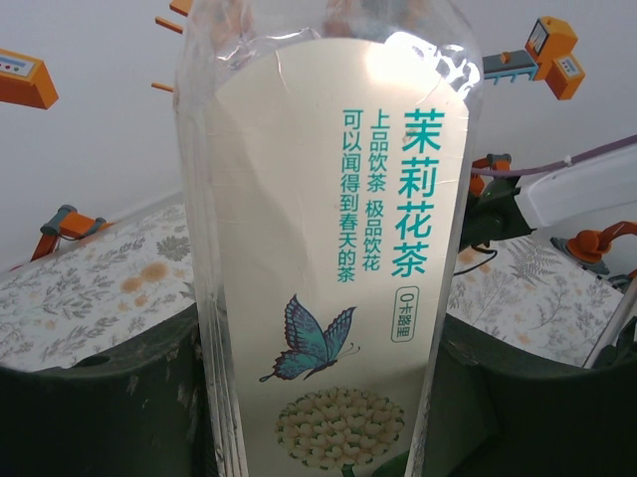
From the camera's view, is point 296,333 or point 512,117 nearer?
point 296,333

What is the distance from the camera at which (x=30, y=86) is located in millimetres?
524

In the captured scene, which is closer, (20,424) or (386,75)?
(20,424)

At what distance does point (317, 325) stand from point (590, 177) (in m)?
0.42

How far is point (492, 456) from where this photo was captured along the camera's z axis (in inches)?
2.60

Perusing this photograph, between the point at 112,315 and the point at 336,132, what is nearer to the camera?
the point at 336,132

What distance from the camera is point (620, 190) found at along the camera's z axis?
374 millimetres

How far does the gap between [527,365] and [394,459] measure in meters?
0.04

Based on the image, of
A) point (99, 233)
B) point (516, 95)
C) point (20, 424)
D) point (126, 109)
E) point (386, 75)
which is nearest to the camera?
point (20, 424)

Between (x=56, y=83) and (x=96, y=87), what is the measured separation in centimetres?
5.3

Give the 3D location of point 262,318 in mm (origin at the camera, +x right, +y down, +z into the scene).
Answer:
(-10, 16, 78)

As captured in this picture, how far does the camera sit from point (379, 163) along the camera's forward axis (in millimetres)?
66

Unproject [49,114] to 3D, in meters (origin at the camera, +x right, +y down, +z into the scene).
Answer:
(-0.385, -0.181, 0.559)

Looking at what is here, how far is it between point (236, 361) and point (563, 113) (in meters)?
0.84

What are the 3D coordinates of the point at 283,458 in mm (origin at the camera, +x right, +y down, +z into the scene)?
(-8, 53, 93)

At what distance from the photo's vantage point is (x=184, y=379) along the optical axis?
0.08m

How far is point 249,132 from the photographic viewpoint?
0.06 meters

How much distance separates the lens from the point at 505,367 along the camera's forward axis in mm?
73

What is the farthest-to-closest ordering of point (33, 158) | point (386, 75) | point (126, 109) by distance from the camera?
point (126, 109), point (33, 158), point (386, 75)

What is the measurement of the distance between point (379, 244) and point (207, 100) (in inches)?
1.54

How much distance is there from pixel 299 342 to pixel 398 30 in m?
0.06

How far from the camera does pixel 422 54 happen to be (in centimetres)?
6.2

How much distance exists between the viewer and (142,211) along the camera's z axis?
0.75m
